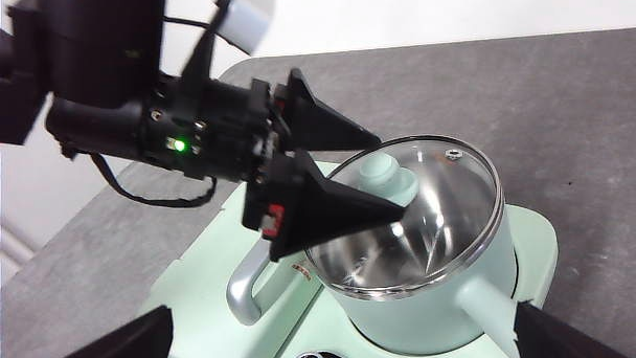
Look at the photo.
Moving straight along its axis, the tool tip reaches the level of the silver handle at (241, 299) after 23.7cm.
From the fingertips, the distance to the lid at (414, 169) comes to 26.4cm.
The horizontal offset in the image from the tool tip to the silver handle at (241, 299) is 8.6cm left.
